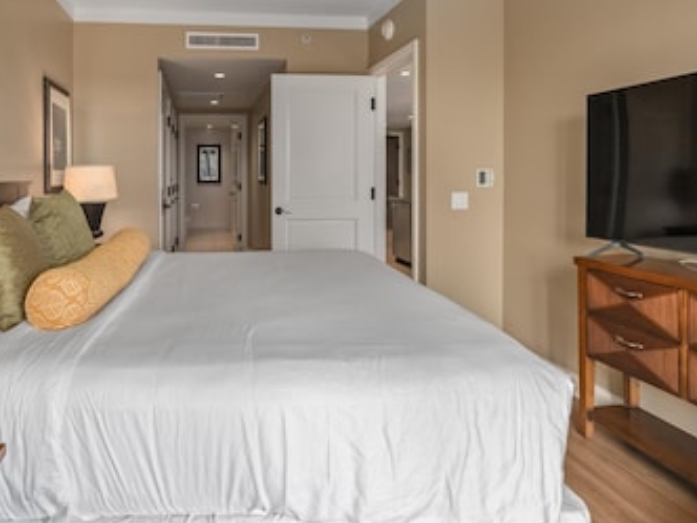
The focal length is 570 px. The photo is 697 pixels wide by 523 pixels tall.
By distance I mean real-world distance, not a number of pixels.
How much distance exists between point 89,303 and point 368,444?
0.95 meters

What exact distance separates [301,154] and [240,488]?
355 cm

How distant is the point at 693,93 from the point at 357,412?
1.80 meters

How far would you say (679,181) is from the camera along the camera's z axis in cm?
225

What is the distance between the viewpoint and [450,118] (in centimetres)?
371

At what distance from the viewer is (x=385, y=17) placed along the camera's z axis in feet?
14.4

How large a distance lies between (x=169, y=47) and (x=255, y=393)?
3.99 meters

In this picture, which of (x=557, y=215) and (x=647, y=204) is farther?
(x=557, y=215)

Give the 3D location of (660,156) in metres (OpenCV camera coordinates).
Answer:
(1.28, -0.44, 2.34)

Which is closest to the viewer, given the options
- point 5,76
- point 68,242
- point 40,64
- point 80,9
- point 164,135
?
point 68,242

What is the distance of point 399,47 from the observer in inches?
162

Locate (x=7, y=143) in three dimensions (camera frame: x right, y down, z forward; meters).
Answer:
(-1.79, -0.63, 2.94)

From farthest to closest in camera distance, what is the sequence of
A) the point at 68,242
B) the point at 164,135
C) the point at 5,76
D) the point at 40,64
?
the point at 164,135 > the point at 40,64 > the point at 5,76 > the point at 68,242

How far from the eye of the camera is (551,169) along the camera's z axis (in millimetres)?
3309

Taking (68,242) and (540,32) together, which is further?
(540,32)

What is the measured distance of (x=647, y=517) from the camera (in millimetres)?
2125

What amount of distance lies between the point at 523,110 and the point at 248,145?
6216mm

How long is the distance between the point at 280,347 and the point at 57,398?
56cm

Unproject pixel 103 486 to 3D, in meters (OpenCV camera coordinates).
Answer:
(-0.58, 0.53, 1.41)

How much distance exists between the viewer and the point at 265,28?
4693 mm

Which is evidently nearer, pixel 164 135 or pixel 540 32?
pixel 540 32

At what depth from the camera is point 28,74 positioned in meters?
3.27

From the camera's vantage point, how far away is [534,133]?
344 centimetres
